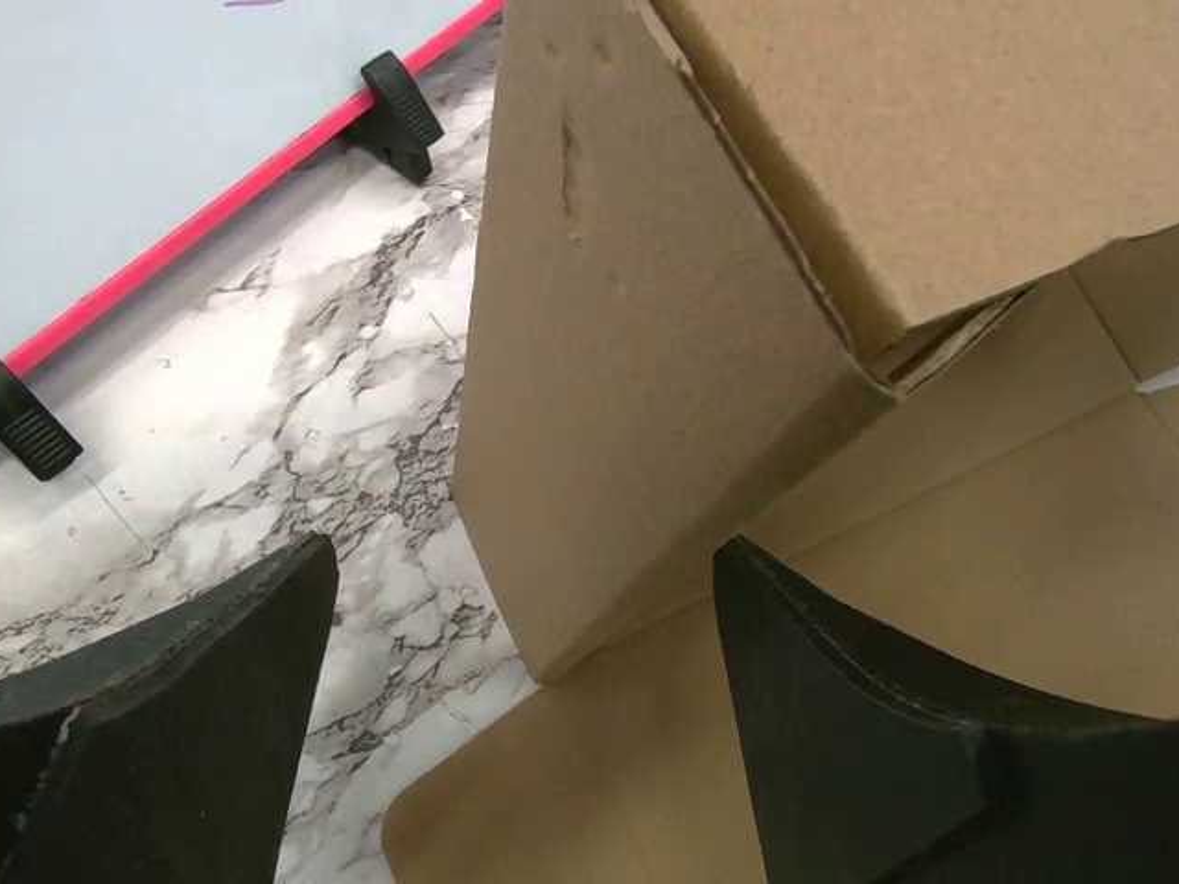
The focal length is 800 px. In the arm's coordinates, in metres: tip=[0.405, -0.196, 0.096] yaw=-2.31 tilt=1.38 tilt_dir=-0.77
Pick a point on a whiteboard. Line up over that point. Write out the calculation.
Whiteboard: at (8, 137)
Where the gripper would land: (521, 552)
Gap right in the picture ~ -0.127 m
Gap up in the picture ~ 0.107 m
Picture right, in the arm's axes = (cos(yaw), sin(yaw)) = (cos(-2.31), sin(-2.31)) = (-0.674, -0.739)
Picture up, in the arm's axes = (-sin(yaw), cos(yaw)) = (0.739, -0.674)
Move = gap right * picture right + gap up * picture up = -0.127 * (-0.674, -0.739) + 0.107 * (0.739, -0.674) = (0.165, 0.022) m
Target = tip + move = (0.405, -0.196) + (0.165, 0.022) = (0.570, -0.174) m
Distance to move = sqrt(0.165**2 + 0.022**2) = 0.166 m
Lined up already (within 0.02 m)? 0.166 >= 0.02, so no
